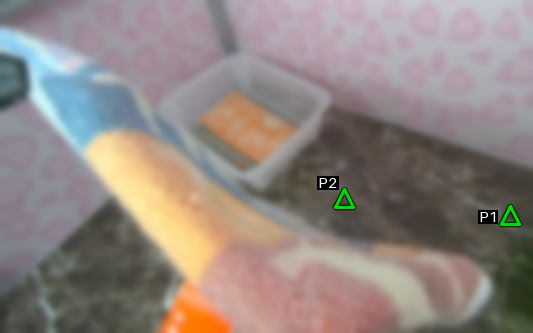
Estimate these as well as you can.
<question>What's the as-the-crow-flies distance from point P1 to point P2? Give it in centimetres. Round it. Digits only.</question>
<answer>30</answer>
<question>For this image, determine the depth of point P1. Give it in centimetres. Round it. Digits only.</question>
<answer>50</answer>
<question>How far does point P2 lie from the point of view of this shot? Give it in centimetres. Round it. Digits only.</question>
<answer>62</answer>
